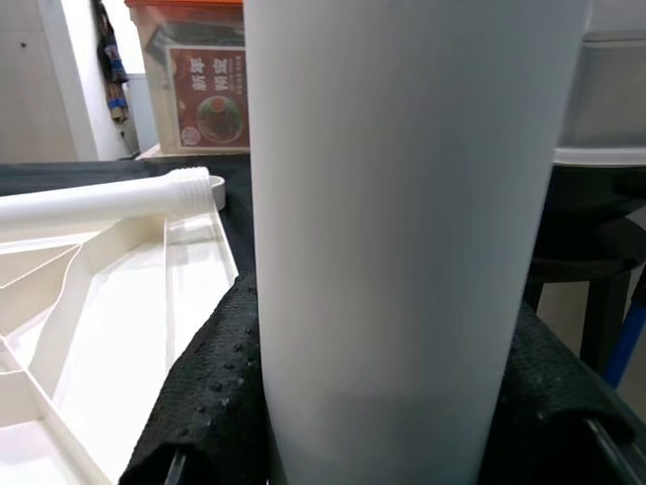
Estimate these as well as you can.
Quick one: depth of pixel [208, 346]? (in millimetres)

It's about 64 millimetres away.

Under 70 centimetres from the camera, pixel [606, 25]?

Yes

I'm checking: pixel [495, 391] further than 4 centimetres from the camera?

Yes

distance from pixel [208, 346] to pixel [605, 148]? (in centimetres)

approx 50.6 centimetres

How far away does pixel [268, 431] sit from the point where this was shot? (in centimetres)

Somewhere near 6.3 centimetres.

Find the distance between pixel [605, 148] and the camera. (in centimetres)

Estimated at 43.9 centimetres.

